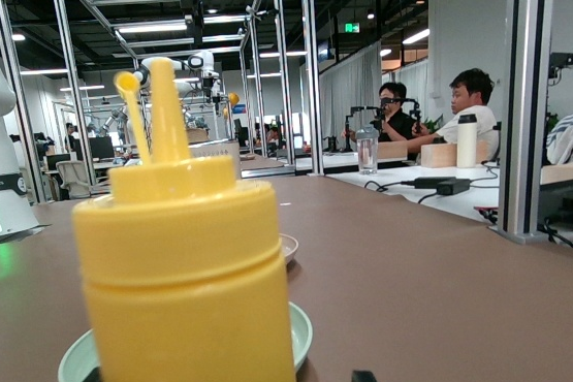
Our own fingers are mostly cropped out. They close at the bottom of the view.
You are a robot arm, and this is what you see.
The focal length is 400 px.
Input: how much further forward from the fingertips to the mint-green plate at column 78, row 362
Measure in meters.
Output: About 0.146 meters.
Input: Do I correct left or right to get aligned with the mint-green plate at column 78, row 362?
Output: Left.
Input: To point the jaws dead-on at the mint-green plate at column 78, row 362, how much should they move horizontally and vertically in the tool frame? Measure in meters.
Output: Left by 0.134 meters, down by 0.060 meters.
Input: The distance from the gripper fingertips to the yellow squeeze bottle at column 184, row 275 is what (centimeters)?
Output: About 8.6 centimeters.
